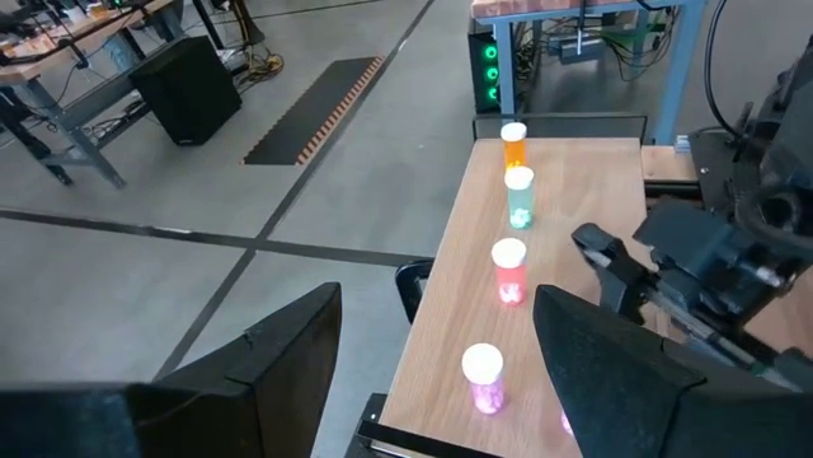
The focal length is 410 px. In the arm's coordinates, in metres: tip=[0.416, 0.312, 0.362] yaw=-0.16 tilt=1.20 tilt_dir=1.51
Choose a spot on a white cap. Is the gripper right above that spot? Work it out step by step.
White cap: pixel (480, 356)
Going straight down, the gripper lands: below the picture
Gap right in the picture: about -0.003 m
Gap up in the picture: about 0.079 m
Picture right, in the arm's axes = (cos(yaw), sin(yaw)) = (cos(-0.16), sin(-0.16)) = (0.987, -0.159)
Picture up, in the arm's axes = (-sin(yaw), cos(yaw)) = (0.159, 0.987)
Move = gap right * picture right + gap up * picture up = -0.003 * (0.987, -0.159) + 0.079 * (0.159, 0.987) = (0.010, 0.078) m
New position = tip + move = (0.416, 0.312) + (0.010, 0.078) = (0.426, 0.390) m
Length of the move = sqrt(0.010^2 + 0.078^2) = 0.079 m
Lined up (within 0.02 m)? 0.079 >= 0.02, so no
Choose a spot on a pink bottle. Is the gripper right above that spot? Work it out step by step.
Pink bottle: pixel (510, 249)
Going straight down, the gripper lands: below the picture
Gap right in the picture: about 0.032 m
Gap up in the picture: about 0.169 m
Picture right, in the arm's axes = (cos(yaw), sin(yaw)) = (cos(-0.16), sin(-0.16)) = (0.987, -0.159)
Picture up, in the arm's axes = (-sin(yaw), cos(yaw)) = (0.159, 0.987)
Move = gap right * picture right + gap up * picture up = 0.032 * (0.987, -0.159) + 0.169 * (0.159, 0.987) = (0.058, 0.162) m
New position = tip + move = (0.416, 0.312) + (0.058, 0.162) = (0.474, 0.474) m
Length of the move = sqrt(0.058^2 + 0.162^2) = 0.172 m
Lined up (within 0.02 m)? 0.172 >= 0.02, so no
